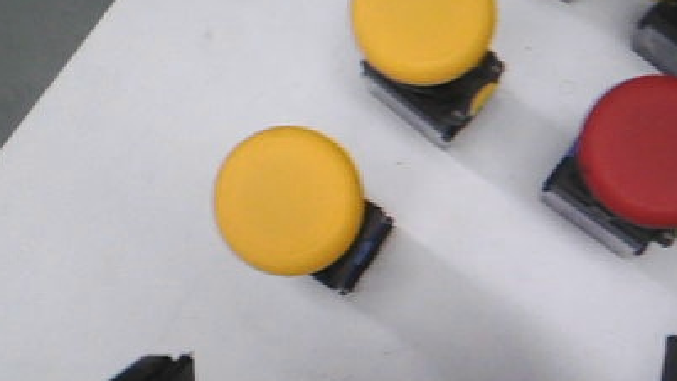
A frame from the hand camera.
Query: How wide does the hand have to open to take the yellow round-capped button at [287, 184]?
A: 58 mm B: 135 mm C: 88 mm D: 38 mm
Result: D
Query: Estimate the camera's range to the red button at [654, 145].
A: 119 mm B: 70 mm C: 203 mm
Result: C
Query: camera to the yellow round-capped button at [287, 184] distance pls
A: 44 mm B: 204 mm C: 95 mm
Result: B
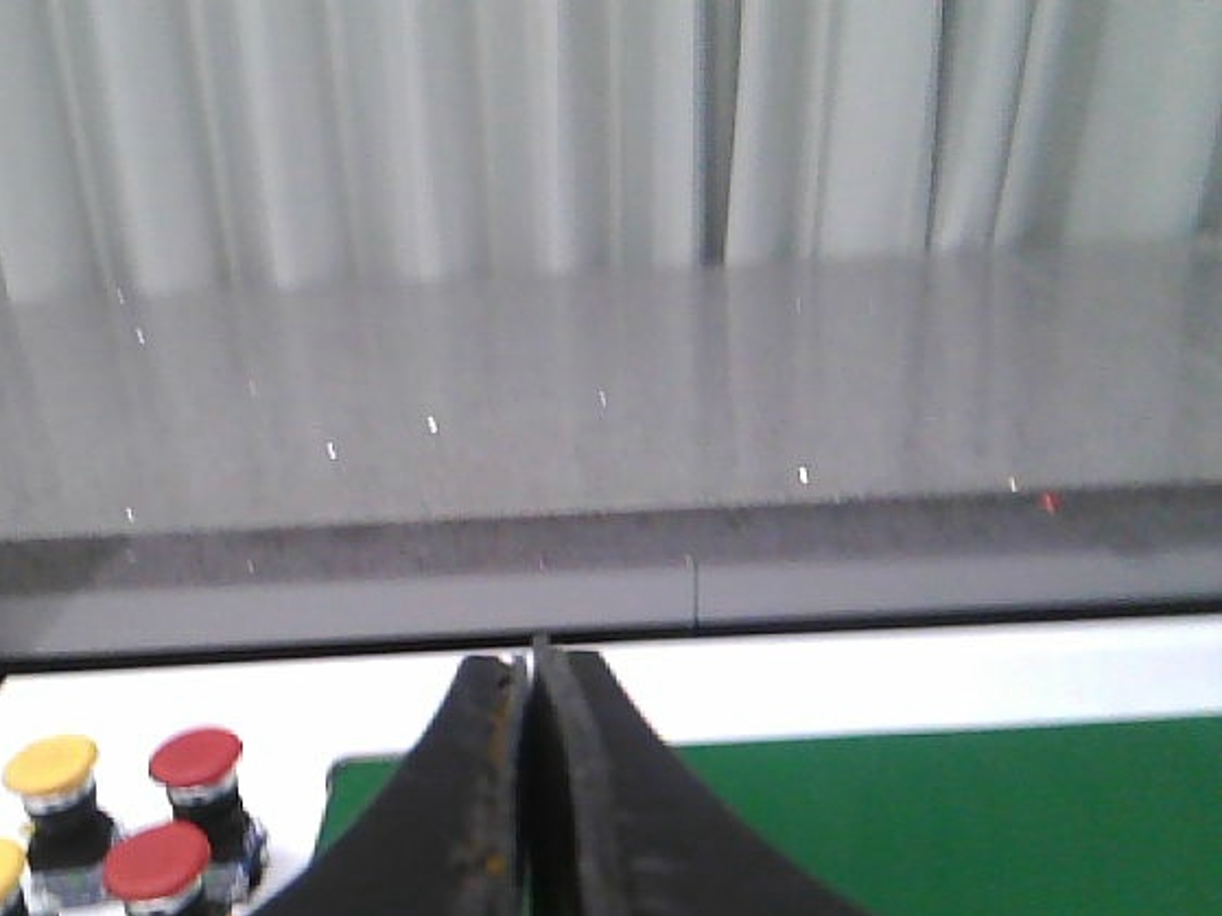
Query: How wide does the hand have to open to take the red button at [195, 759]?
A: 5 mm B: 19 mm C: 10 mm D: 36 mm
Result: D
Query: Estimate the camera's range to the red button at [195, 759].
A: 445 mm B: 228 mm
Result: A
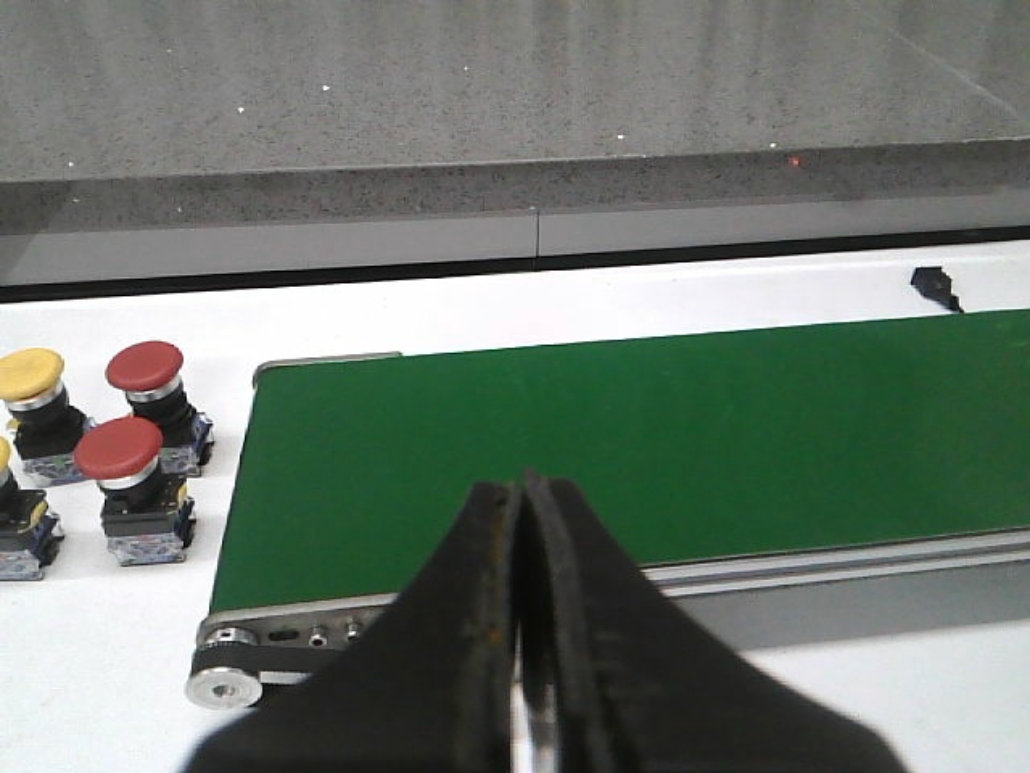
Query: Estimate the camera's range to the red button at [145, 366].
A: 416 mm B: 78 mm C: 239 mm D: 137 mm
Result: A
